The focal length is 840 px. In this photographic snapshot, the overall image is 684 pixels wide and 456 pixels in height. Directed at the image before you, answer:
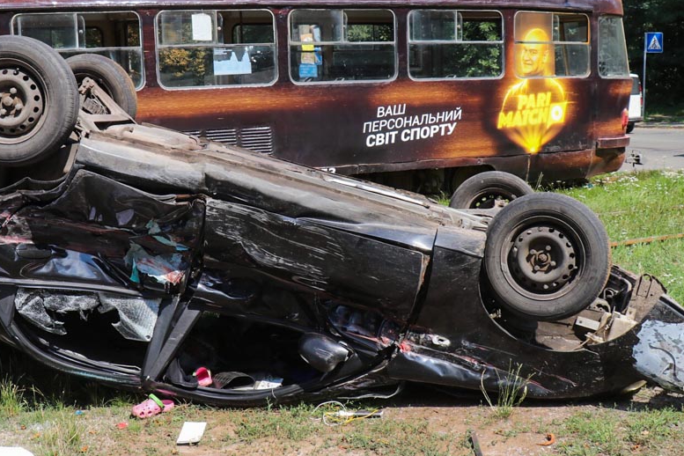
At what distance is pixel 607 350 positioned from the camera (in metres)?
4.30

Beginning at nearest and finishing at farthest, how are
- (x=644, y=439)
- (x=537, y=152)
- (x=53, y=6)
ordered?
(x=644, y=439) → (x=53, y=6) → (x=537, y=152)

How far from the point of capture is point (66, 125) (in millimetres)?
4188

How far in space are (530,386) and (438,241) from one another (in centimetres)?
92

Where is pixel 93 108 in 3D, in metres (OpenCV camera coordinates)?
(-1.59, -0.76, 5.30)

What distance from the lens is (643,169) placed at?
583 inches

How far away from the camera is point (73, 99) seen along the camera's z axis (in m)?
4.24

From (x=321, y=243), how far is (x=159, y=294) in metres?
0.91

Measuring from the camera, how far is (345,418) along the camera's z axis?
4408 millimetres

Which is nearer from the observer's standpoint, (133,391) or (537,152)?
(133,391)

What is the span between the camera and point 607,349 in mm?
4292

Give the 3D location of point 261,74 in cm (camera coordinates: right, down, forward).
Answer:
(-95, -179, 979)

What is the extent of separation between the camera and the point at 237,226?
4179 millimetres

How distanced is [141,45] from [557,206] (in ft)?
20.5

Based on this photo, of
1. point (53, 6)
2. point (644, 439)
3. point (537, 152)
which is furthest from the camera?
point (537, 152)

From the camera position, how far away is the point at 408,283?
420 centimetres

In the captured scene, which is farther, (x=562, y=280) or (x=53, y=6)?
(x=53, y=6)

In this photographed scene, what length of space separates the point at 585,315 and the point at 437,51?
661 centimetres

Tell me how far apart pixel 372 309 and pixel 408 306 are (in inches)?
7.4

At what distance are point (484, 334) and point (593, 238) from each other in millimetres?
717

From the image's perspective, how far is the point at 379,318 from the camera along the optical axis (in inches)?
172

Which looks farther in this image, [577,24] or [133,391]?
[577,24]

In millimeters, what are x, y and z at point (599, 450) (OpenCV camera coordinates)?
(1202, 1039, 4009)
